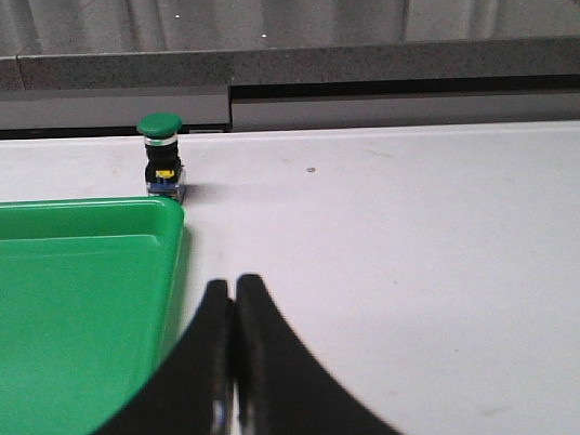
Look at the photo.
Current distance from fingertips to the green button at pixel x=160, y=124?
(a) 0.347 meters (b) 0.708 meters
(a)

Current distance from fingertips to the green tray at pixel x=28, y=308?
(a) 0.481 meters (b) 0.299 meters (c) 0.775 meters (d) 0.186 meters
(b)

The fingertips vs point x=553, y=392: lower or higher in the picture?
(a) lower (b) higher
(b)

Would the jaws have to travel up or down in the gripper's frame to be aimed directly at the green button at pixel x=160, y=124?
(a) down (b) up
(a)

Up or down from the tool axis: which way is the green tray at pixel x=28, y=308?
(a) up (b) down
(b)

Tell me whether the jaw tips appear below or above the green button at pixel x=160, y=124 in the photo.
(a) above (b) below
(b)

